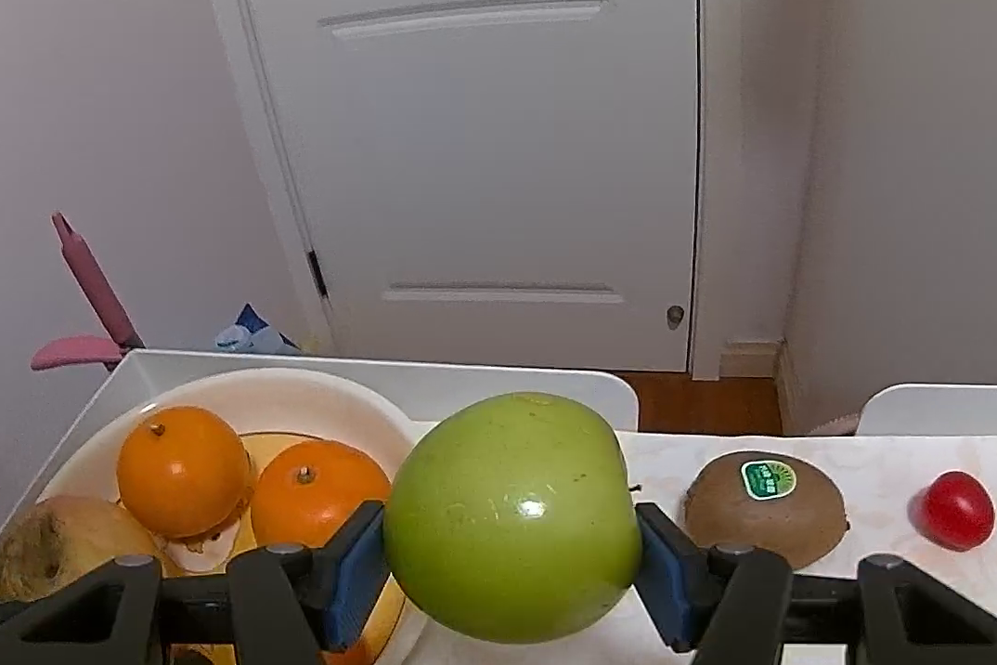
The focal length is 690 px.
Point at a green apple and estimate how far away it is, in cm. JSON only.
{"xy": [512, 528], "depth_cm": 10.6}
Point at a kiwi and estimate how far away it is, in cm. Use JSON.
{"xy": [765, 500], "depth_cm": 23.2}
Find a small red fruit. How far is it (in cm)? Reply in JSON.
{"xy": [951, 512], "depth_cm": 23.0}
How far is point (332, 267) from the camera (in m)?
1.358
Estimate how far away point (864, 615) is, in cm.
7.4
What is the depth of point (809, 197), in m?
1.053
